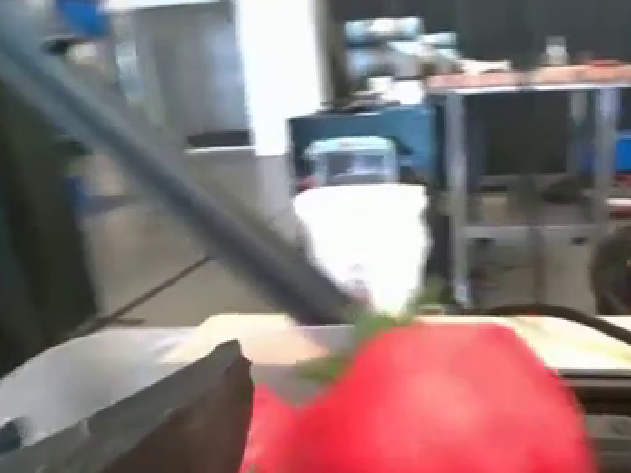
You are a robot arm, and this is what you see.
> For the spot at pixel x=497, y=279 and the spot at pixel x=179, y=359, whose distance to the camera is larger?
the spot at pixel x=497, y=279
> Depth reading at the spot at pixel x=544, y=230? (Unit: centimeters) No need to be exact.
232cm
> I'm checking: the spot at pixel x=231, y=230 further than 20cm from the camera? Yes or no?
yes
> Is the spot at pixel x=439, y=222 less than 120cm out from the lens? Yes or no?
no
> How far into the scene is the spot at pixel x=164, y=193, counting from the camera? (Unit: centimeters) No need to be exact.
27cm
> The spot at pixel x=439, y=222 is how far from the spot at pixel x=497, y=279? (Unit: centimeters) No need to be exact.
44cm
